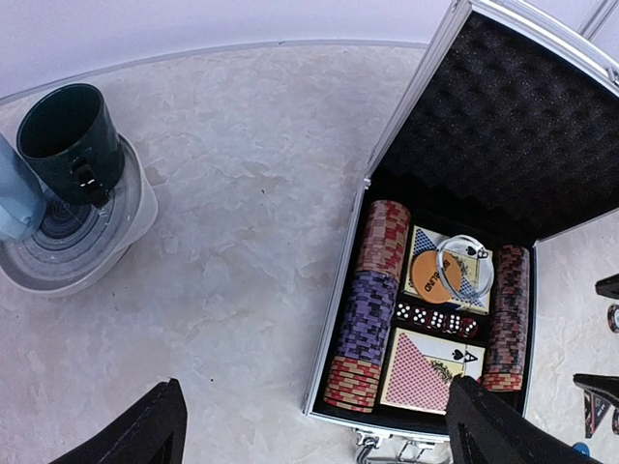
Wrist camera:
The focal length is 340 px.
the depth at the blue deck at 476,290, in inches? 11.2 inches
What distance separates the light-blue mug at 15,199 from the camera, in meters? 0.208 meters
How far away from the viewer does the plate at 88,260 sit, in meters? 0.266 meters
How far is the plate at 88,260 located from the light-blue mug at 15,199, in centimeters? 8.9 centimeters
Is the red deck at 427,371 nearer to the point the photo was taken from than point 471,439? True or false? false
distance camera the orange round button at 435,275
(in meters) 0.288 meters
